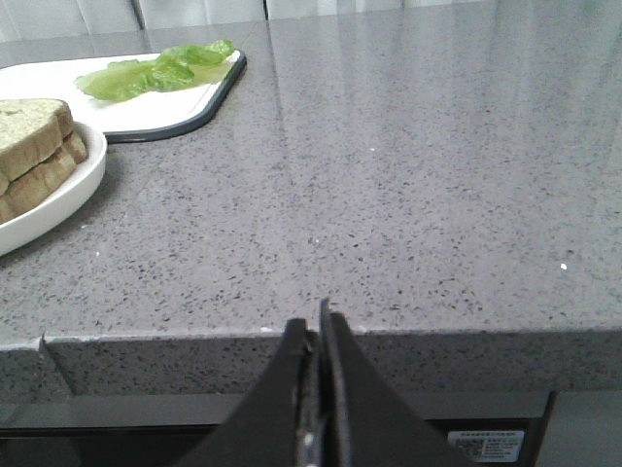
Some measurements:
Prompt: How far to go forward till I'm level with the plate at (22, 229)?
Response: roughly 128 mm

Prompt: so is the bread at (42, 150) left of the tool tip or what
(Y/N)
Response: Y

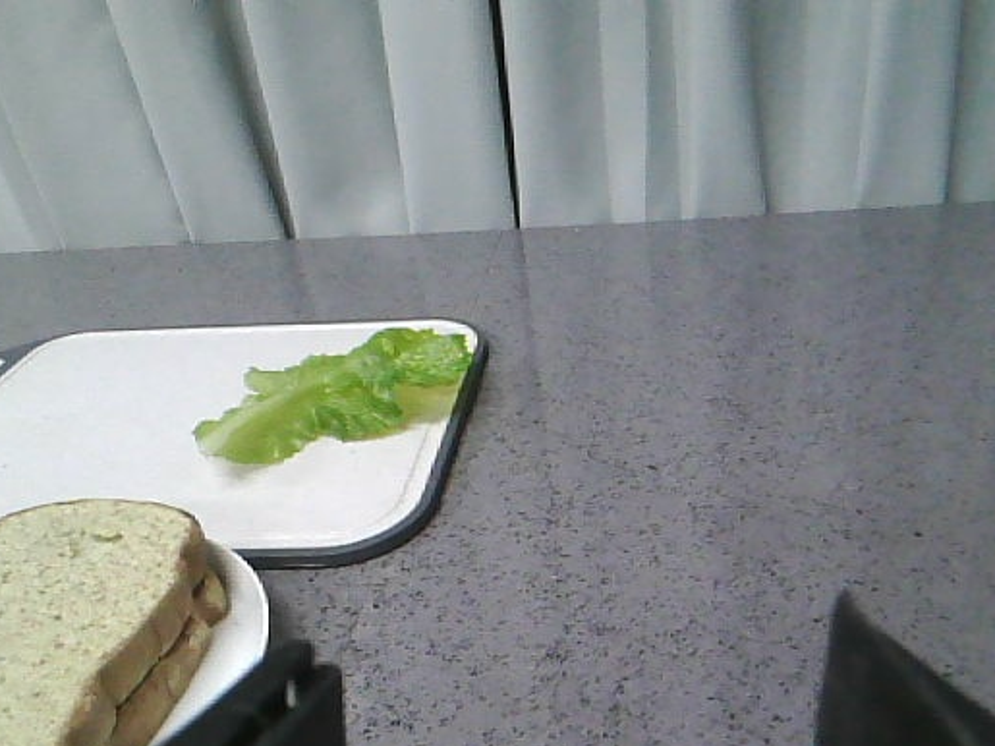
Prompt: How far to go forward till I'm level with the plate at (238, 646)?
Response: roughly 217 mm

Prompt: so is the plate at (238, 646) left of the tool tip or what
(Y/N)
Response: Y

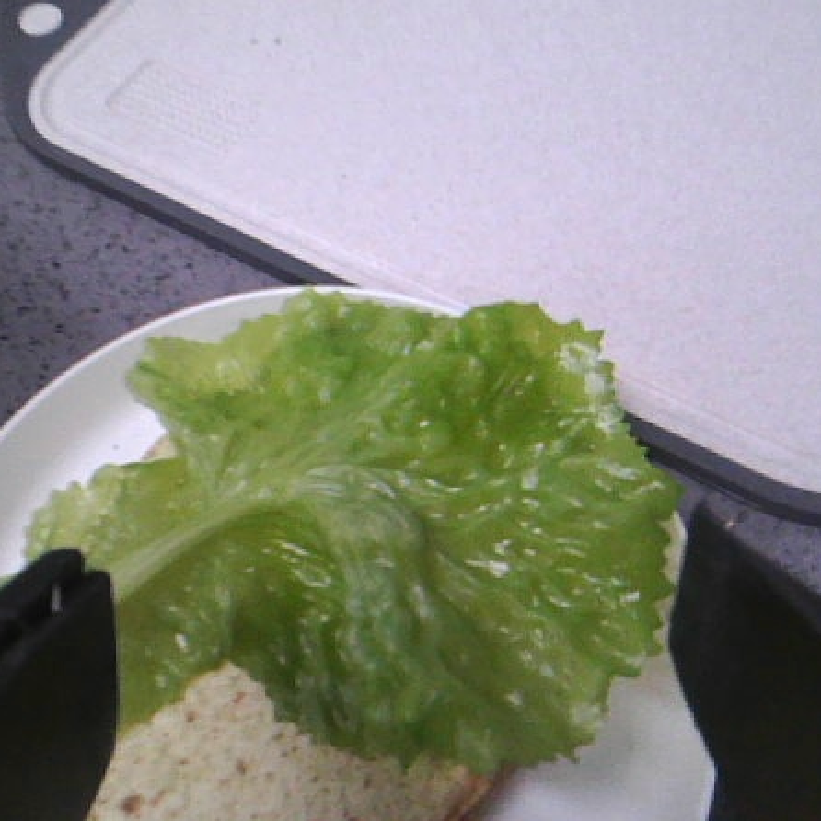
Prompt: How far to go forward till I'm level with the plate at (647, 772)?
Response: roughly 50 mm

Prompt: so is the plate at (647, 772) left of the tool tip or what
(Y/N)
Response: N

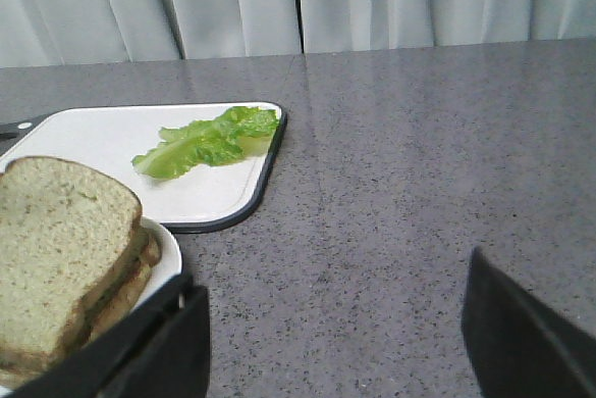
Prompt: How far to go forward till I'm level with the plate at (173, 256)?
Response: roughly 228 mm

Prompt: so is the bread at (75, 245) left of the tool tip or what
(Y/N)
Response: Y

